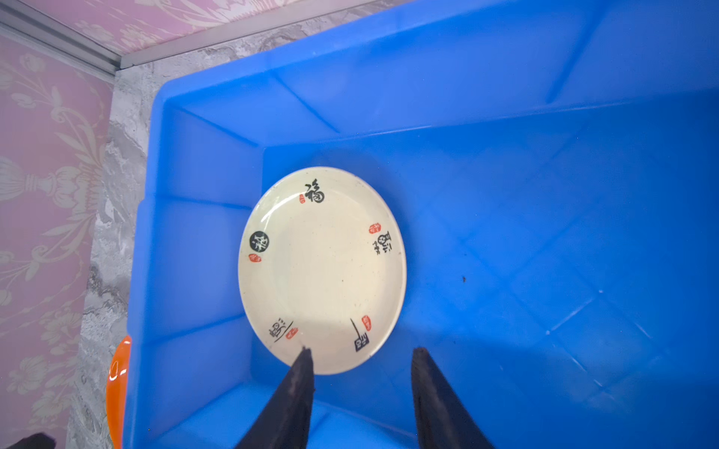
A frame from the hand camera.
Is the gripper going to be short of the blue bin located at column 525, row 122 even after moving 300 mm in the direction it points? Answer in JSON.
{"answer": false}
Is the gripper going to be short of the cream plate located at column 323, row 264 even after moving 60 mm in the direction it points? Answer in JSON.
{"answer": true}
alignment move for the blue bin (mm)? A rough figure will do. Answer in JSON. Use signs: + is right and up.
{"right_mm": 110, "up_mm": 67}
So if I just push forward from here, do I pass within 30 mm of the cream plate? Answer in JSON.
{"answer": false}
